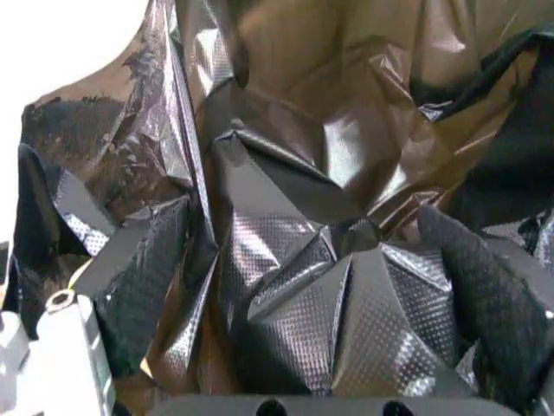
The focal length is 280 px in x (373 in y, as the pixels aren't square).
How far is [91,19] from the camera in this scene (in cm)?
30.2

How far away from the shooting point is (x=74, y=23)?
0.979 feet

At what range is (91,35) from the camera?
1.013ft

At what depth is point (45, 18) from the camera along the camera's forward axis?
11.31 inches

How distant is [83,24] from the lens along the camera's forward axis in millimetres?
301

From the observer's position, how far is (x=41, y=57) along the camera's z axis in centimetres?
30.1
